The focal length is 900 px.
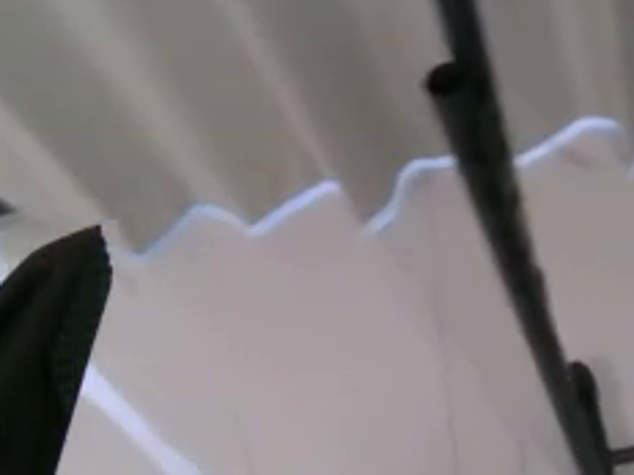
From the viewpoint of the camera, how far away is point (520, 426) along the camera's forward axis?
1154 mm

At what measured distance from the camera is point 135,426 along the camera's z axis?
1.367m

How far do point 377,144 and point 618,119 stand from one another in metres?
0.360

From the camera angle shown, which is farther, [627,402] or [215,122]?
[215,122]

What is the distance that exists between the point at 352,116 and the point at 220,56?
0.689 ft

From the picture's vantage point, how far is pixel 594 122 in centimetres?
135.2

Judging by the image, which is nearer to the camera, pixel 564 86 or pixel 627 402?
pixel 627 402

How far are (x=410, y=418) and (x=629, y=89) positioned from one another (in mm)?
556

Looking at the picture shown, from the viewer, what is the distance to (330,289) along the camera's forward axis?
4.543ft

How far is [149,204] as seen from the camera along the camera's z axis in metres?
1.511

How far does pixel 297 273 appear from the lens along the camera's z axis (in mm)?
1423

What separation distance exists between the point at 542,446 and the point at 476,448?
0.086m

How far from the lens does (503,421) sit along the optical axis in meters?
1.167

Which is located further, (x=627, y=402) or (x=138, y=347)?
(x=138, y=347)

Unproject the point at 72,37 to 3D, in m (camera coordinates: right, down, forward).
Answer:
(-0.328, -0.271, 1.255)

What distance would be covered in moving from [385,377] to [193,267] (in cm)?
41.3

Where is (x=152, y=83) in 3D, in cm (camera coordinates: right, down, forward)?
(-22.7, -21.4, 128.7)

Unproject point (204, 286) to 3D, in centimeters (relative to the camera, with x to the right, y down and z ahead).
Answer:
(-17.9, 8.2, 147.6)

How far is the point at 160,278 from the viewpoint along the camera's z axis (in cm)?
151.8

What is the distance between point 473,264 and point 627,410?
12.56 inches

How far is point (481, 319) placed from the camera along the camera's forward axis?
126.5cm
